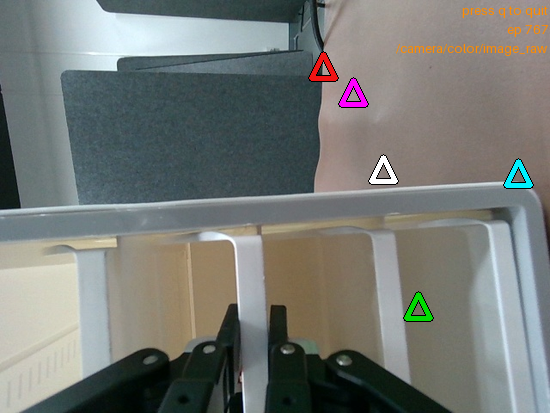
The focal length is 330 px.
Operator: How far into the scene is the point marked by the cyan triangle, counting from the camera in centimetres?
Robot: 19.1 centimetres
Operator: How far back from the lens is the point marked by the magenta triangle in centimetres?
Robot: 42.2 centimetres
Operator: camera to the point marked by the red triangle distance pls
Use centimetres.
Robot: 53.6 centimetres
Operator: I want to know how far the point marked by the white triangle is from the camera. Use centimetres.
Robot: 35.2 centimetres
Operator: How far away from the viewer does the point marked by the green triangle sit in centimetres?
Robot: 21.0 centimetres
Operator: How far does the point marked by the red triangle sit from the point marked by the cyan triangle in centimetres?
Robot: 41.0 centimetres
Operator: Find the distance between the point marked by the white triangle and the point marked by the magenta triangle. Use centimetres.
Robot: 12.8 centimetres
